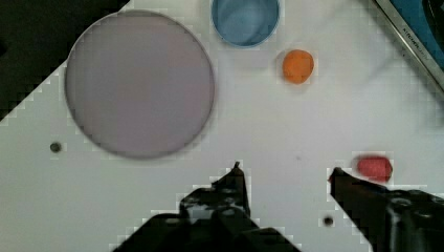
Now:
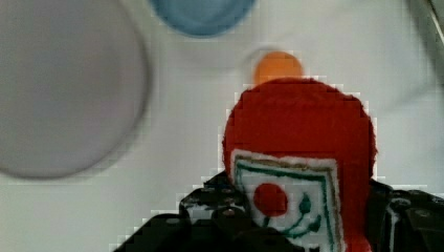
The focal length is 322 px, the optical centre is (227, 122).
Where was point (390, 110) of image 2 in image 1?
[281, 113]
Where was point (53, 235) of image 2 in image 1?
[91, 221]
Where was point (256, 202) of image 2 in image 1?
moved
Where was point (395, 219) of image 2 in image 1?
on the gripper
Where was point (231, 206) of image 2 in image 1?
on the gripper
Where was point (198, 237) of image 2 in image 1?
on the gripper
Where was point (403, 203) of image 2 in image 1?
on the gripper
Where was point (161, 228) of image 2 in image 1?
on the gripper
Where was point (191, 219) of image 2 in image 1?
on the gripper
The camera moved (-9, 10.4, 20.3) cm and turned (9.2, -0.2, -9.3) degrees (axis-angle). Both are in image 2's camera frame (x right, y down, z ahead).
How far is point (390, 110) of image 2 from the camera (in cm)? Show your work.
In image 1: (281, 113)
Lens distortion: small
Without the rotation = (281, 113) rotated by (-9.2, 0.2, 9.3) degrees = (279, 174)
Shift in x = 279 − 390 = -111 px
Pixels from centre = 279 − 227 = 52 px
Depth = (focal length × move right − pixels from centre × move ahead) / shift = (322 × (-9) − 52 × 20.3) / (-111) = (-2898 − 1055.6) / (-111) = -3953.6 / (-111) = 35.6 cm
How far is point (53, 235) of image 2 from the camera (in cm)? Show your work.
In image 1: (91, 221)
Lens distortion: small
Without the rotation = (91, 221) rotated by (-9.2, 0.2, 9.3) degrees = (65, 255)
Shift in y = 255 − 235 = 20 px
Pixels from centre = 255 − 122 = 133 px
Depth = (focal length × move down − pixels from centre × move ahead) / shift = (322 × 10.4 − 133 × 20.3) / 20 = (3348.8 − 2699.9) / 20 = 648.9 / 20 = 32.4 cm
